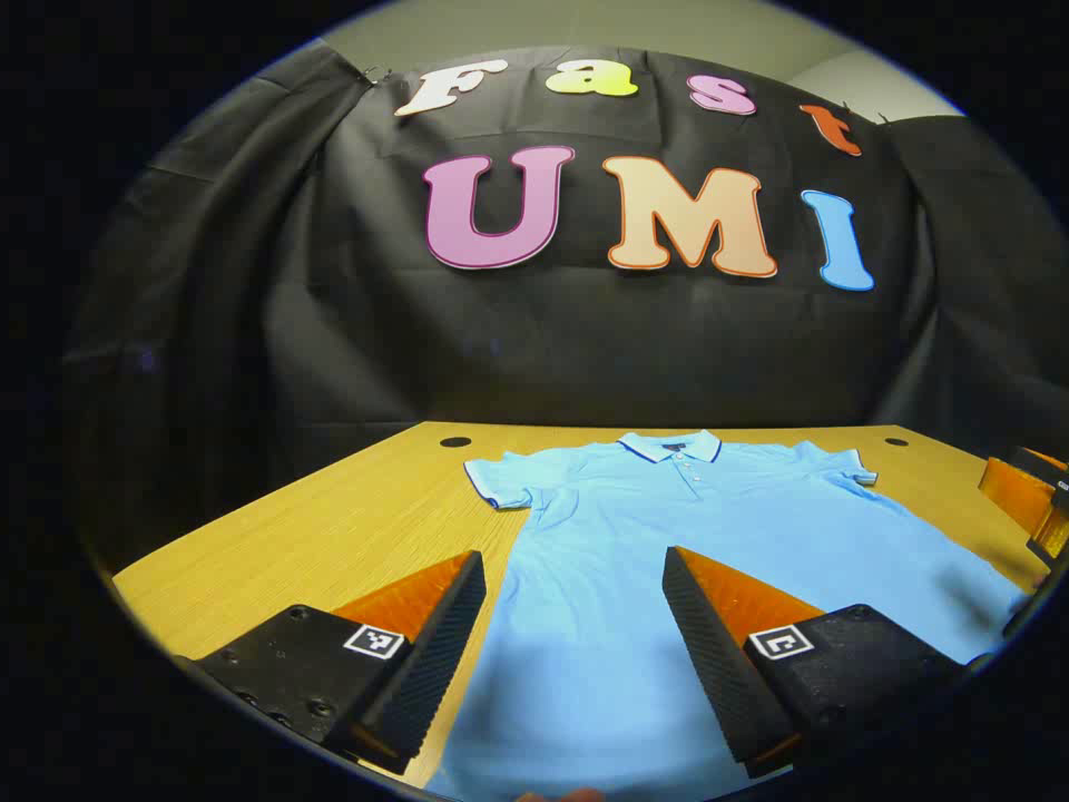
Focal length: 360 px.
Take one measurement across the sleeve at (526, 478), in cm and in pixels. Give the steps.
Real size ≈ 11.8 cm
Endpoints: (472, 483), (572, 474)
Apparent size = sqrt((572 - 472)^2 + (483 - 474)^2) = 100 px
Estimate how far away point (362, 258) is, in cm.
58.0
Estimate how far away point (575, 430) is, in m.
0.65
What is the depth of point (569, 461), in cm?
46.3
